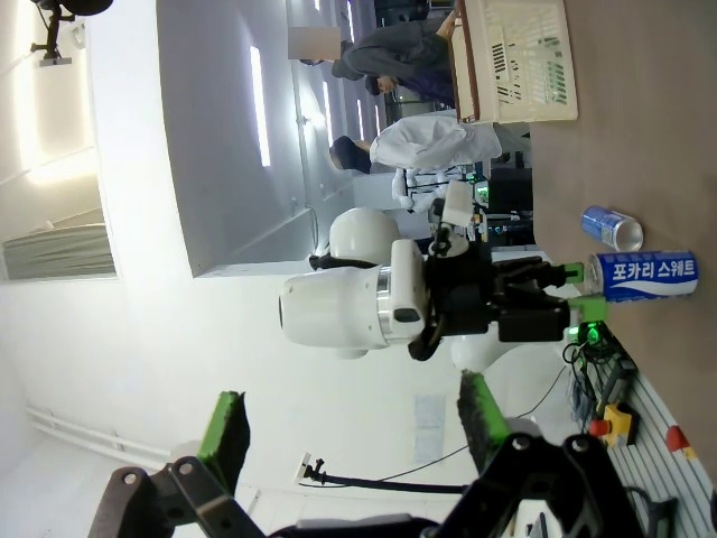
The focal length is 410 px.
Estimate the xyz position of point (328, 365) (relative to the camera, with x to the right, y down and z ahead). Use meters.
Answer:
(-0.174, 0.515, 2.282)

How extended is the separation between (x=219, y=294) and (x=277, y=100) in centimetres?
225.0

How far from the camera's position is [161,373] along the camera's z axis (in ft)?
8.403

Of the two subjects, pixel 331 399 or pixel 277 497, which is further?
pixel 277 497

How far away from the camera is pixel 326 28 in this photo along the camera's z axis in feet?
6.322

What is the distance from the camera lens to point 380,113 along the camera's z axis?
200.96 inches

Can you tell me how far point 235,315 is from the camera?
2.267 meters

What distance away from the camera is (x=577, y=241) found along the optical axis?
2.393 feet

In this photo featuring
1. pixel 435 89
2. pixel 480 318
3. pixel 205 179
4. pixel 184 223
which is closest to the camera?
pixel 480 318

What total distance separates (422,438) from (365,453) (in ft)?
1.329

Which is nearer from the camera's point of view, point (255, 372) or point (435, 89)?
point (435, 89)

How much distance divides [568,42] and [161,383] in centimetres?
295.9

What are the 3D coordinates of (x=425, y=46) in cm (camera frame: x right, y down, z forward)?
(31.4, -109.0, 167.9)

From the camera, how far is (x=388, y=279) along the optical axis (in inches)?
15.08

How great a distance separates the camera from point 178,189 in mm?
2121

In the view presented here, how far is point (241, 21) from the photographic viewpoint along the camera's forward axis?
2.781m

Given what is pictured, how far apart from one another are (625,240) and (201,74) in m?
2.647

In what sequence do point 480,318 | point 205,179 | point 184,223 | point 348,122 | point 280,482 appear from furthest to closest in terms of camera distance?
point 348,122, point 280,482, point 205,179, point 184,223, point 480,318

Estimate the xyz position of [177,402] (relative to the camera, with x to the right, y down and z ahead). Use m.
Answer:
(-1.321, 0.920, 2.635)

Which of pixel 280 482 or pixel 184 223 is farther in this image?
pixel 280 482

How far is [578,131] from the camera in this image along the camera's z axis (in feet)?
2.132

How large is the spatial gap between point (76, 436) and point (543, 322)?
4363mm

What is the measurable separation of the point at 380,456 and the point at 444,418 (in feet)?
1.770
